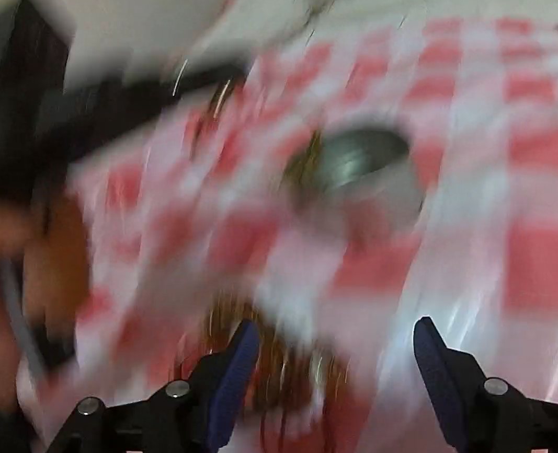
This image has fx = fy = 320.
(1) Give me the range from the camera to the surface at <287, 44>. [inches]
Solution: 27.1
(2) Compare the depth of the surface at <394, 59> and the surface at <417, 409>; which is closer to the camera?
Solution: surface at <417, 409>
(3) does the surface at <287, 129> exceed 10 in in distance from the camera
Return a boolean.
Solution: true
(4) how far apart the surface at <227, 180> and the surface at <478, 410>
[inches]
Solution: 12.2
